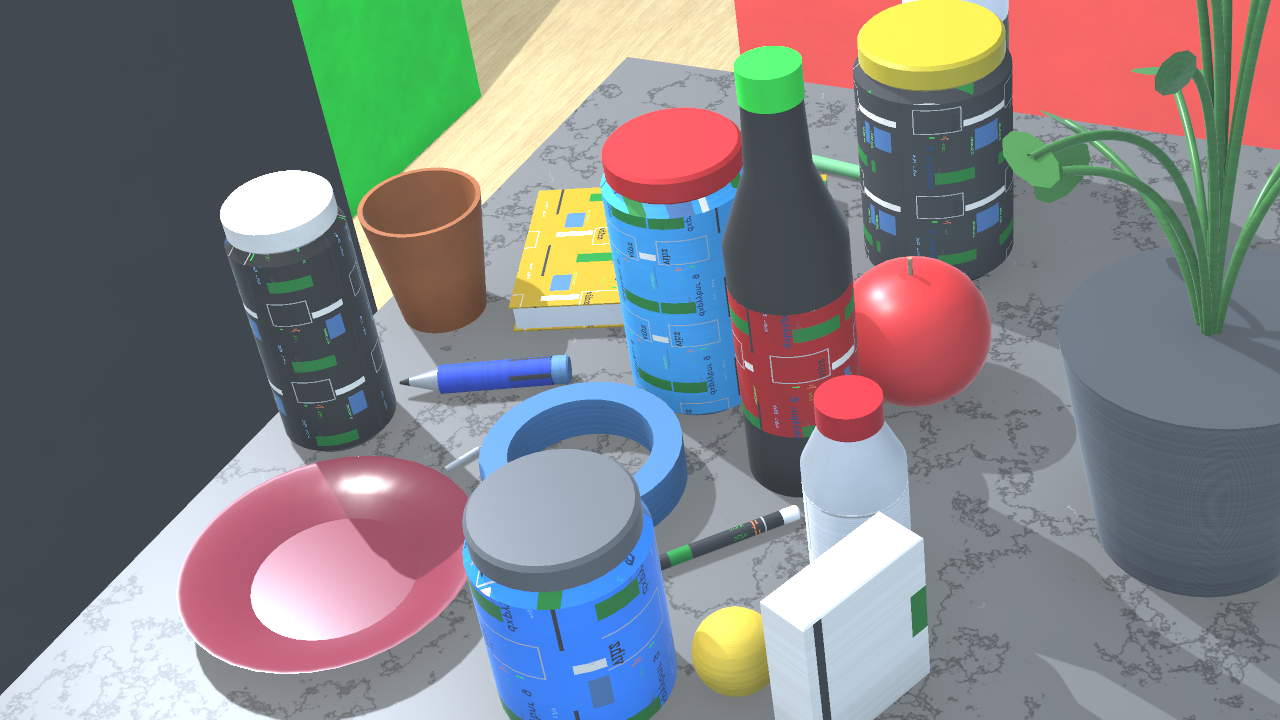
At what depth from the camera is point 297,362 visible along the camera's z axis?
94.1 centimetres

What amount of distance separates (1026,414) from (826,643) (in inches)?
9.78

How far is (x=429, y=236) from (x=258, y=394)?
0.544 m

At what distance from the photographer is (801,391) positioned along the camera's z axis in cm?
86.6

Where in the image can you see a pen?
(729, 537)

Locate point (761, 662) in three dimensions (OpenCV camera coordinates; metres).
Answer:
(0.053, 0.132, 0.789)

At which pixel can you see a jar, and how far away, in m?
(308, 309), 0.922 m

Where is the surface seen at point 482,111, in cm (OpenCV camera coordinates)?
(-25.7, -40.6, 295.4)

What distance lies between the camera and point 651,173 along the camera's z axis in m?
0.882

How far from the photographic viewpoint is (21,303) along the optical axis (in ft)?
4.113

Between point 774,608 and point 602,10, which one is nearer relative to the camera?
point 774,608

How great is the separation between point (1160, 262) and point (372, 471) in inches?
16.11

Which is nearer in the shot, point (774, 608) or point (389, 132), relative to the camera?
point (774, 608)

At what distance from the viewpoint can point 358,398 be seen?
96.5 centimetres

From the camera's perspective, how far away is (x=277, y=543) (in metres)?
0.927

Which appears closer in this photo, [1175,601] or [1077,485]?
[1175,601]

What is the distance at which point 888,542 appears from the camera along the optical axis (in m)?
0.756

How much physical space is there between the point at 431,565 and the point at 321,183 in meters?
0.203

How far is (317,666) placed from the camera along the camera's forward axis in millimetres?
836
